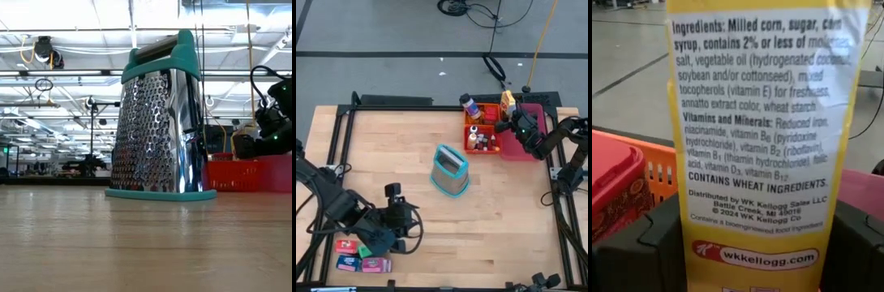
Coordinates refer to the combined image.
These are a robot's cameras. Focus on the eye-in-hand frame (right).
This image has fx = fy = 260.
depth at the yellow cereal box at 763,139:
0.058 metres.
Image up/down needed from the gripper's centerline for the yellow cereal box at 763,139:
Up.
